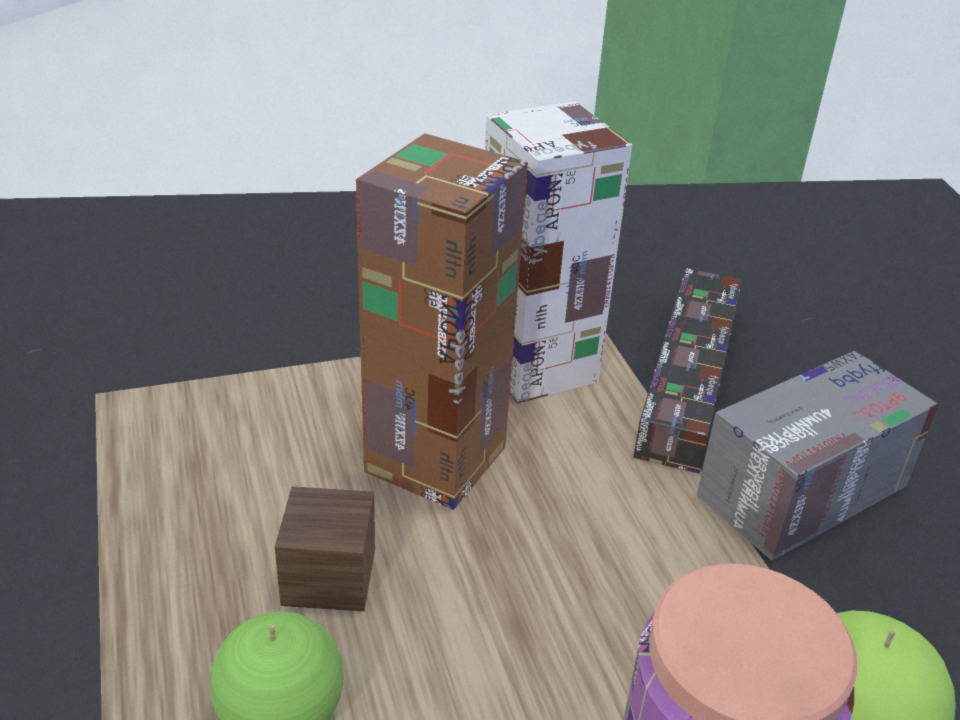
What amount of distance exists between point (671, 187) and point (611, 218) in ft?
1.254

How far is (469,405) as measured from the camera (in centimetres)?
63.6

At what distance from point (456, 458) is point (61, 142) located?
250.1 centimetres

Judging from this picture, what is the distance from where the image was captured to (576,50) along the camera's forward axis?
3.540m

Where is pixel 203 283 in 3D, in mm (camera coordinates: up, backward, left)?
(64, -876, 233)

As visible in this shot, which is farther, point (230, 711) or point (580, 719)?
point (580, 719)

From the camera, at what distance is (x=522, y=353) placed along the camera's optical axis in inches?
28.97

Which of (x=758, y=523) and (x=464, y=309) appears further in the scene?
(x=758, y=523)

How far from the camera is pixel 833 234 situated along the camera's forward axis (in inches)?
39.16

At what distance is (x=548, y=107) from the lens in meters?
0.714

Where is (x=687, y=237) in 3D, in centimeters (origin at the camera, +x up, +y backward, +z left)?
(11.5, -97.7, -19.5)

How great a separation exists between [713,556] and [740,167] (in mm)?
1051

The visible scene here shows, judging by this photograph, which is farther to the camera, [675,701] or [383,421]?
[383,421]

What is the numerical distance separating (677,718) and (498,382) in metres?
0.303

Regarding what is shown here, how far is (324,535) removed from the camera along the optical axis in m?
0.583

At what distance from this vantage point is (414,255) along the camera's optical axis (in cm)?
57.6

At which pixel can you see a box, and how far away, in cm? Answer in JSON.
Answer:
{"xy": [813, 451], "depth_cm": 62.3}

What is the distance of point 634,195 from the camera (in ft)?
3.416
